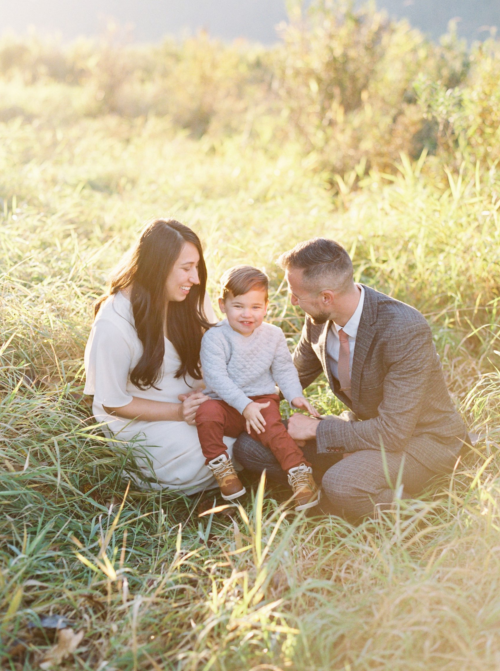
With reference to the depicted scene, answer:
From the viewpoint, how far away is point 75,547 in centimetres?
226

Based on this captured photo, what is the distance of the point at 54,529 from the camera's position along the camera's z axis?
231cm

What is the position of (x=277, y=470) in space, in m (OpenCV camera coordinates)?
(0.13, 0.68, 2.80)

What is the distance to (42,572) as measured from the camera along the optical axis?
201 centimetres

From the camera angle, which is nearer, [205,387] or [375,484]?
[375,484]

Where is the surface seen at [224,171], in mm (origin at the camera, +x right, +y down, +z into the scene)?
(-315, -2046, 6904)

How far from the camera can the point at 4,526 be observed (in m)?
2.19

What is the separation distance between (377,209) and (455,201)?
31.7 inches

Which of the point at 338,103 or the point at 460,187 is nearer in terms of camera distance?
the point at 460,187

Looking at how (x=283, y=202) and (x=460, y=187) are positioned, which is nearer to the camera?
(x=460, y=187)

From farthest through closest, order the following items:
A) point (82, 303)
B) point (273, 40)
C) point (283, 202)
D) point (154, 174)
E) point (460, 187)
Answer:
point (273, 40) > point (154, 174) > point (283, 202) > point (460, 187) > point (82, 303)

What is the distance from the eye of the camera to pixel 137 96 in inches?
460

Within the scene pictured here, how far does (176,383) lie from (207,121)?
9.27 metres

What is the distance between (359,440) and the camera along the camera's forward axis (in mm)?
2553

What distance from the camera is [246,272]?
2593mm

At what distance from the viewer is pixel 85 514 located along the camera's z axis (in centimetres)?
244

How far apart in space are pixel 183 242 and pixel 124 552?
1.39 metres

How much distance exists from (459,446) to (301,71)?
20.4 feet

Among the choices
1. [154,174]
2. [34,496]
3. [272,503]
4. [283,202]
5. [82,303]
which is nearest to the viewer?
[34,496]

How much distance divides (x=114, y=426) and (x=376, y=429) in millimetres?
1241

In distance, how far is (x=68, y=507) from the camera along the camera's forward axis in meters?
2.41

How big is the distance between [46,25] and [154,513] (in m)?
67.4

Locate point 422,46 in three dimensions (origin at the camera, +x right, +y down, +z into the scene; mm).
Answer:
(2505, -4210, 8051)
